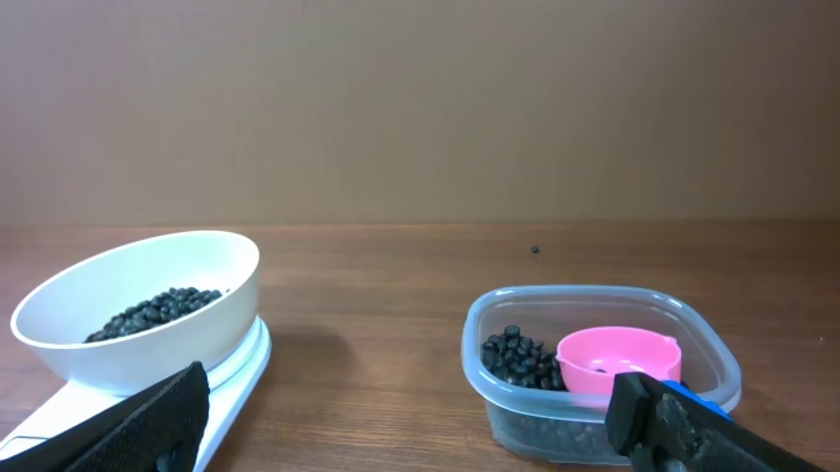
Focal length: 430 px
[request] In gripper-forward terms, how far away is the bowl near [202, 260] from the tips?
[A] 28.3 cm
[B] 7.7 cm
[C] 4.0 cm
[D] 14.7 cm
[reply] A
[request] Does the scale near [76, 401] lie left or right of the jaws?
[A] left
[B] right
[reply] A
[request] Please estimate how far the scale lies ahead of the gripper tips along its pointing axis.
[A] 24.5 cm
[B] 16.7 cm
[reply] B
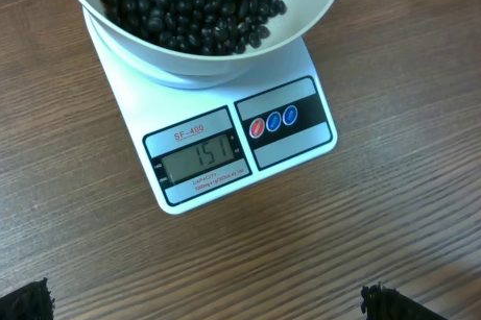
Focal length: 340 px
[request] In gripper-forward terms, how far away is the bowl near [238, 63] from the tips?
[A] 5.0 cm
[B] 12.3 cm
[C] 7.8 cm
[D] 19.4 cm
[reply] B
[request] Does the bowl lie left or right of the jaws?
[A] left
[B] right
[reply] B
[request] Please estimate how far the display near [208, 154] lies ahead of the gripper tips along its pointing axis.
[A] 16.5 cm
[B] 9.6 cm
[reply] A
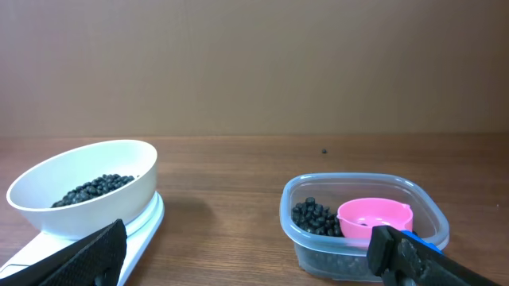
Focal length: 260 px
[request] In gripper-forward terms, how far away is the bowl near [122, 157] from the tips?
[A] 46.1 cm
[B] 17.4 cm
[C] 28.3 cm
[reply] C
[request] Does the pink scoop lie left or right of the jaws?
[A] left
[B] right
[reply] B
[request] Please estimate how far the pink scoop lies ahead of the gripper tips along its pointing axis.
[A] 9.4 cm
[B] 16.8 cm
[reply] B
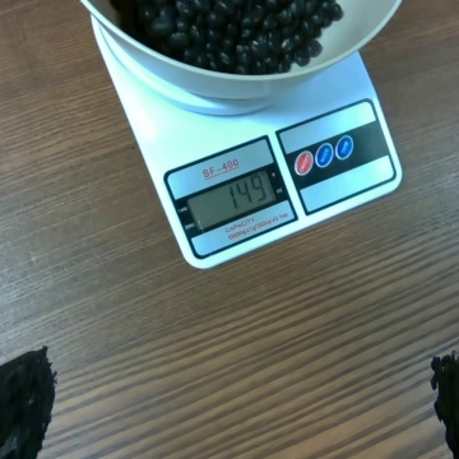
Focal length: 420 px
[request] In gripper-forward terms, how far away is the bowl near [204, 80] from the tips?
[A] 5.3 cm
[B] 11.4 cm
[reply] B
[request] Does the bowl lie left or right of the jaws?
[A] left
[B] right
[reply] A
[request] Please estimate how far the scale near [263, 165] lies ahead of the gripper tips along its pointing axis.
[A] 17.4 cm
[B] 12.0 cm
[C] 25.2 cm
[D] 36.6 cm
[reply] A
